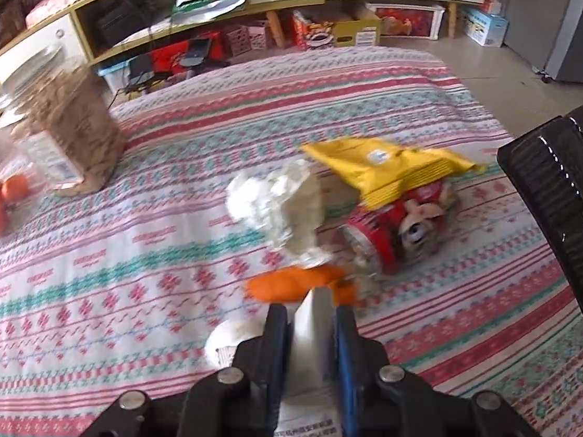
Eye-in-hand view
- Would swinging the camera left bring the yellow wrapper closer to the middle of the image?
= no
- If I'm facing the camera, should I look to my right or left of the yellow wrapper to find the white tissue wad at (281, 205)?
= right
